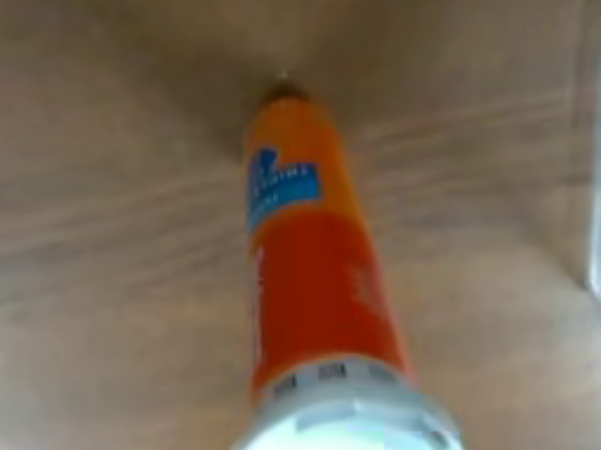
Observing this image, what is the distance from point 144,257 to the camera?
0.796 ft

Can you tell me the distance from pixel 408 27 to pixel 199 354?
4.98 inches

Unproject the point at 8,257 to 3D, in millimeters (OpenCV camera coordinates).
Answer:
(-91, 11, 240)

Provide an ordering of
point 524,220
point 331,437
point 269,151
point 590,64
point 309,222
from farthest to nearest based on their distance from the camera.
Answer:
point 524,220
point 590,64
point 269,151
point 309,222
point 331,437

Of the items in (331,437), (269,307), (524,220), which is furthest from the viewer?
(524,220)

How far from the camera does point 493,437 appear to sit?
28.2cm

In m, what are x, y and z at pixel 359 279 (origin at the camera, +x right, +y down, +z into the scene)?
(0.011, 0.010, 0.140)

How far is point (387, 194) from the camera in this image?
236mm

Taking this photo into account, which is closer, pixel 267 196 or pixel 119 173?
pixel 267 196

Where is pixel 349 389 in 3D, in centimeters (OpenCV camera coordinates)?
(0.7, 2.3, 10.7)

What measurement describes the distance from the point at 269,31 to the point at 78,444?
0.162 metres

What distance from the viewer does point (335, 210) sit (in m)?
0.163

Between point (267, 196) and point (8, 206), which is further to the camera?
point (8, 206)

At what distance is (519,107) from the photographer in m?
0.226

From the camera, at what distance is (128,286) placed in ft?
0.809

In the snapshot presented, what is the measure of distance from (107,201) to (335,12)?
0.088m

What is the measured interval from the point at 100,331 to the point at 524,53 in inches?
6.25

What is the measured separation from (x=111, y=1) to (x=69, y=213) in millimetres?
65

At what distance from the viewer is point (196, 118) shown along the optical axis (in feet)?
0.733

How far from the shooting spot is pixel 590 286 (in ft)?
0.834

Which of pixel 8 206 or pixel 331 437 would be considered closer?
pixel 331 437

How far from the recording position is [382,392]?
0.107 m

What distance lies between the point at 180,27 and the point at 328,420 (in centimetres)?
14.0
